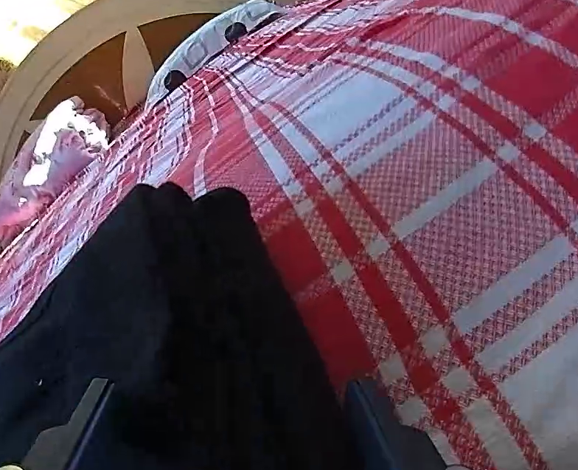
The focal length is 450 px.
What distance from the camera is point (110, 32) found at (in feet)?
5.307

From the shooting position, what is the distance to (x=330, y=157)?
18.4 cm

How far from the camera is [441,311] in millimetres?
116

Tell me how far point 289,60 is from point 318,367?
558 millimetres

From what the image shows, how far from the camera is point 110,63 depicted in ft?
5.500

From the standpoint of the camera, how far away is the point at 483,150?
13.9cm

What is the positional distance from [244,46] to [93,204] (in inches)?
28.55

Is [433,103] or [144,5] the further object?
[144,5]

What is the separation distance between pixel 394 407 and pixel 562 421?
1.60 inches

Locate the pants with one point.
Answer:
[216, 350]

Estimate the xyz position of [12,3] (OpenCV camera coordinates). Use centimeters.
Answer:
(-112.2, -101.6, 148.0)

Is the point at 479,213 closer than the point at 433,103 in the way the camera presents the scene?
Yes

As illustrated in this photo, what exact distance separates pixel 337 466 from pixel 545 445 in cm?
4.9

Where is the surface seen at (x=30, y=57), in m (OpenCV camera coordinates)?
(-1.041, -0.762, 1.567)

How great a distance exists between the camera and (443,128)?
15.6 centimetres

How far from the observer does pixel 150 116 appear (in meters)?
1.240

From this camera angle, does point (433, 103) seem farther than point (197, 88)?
No

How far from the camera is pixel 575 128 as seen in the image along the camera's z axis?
12.2cm
